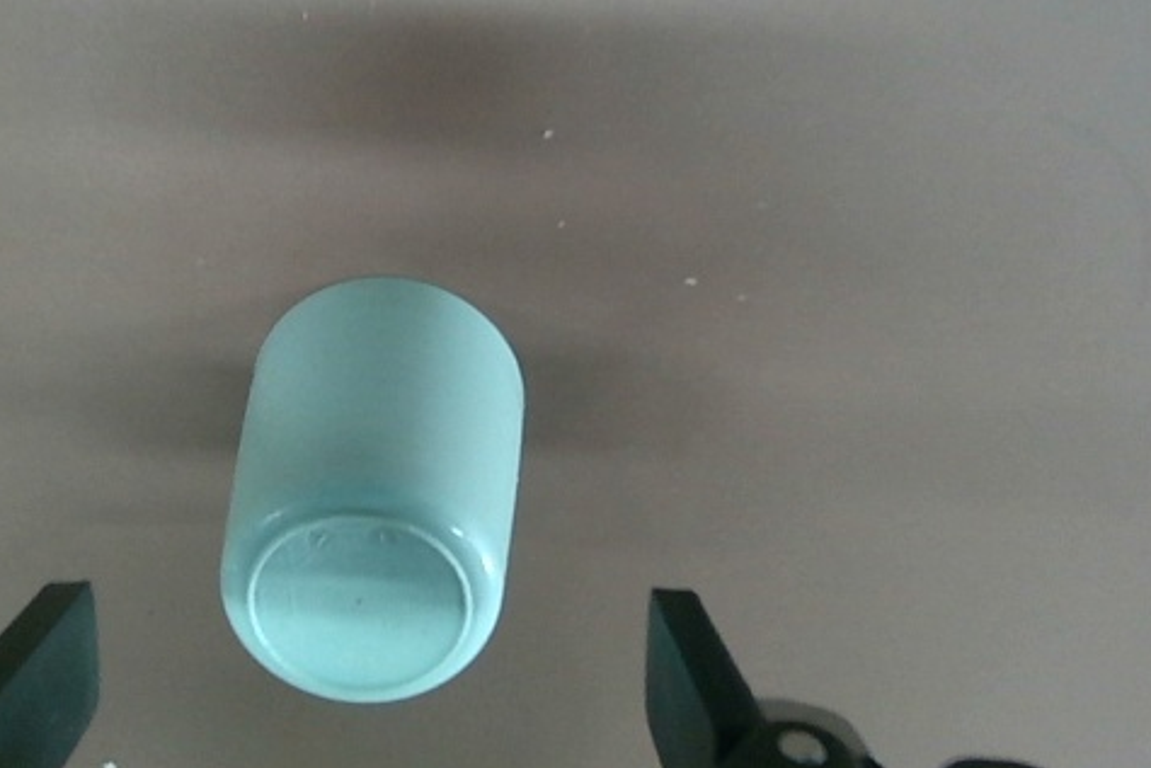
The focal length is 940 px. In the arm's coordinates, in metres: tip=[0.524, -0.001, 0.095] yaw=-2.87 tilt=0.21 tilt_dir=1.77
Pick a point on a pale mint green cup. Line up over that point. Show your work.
Pale mint green cup: pixel (371, 522)
Where the gripper would land: (388, 558)
Gap right in the image ~ -0.003 m
Gap up in the image ~ 0.009 m
Image right, in the arm's axes = (cos(yaw), sin(yaw)) = (cos(-2.87), sin(-2.87)) = (-0.963, -0.268)
Image up, in the arm's axes = (-sin(yaw), cos(yaw)) = (0.268, -0.963)
Move = gap right * image right + gap up * image up = -0.003 * (-0.963, -0.268) + 0.009 * (0.268, -0.963) = (0.005, -0.008) m
Target = tip + move = (0.524, -0.001) + (0.005, -0.008) = (0.529, -0.009) m
Distance to move = sqrt(0.005**2 + (-0.008)**2) = 0.009 m
Lined up before moving (within 0.02 m)? 0.009 < 0.02, so yes
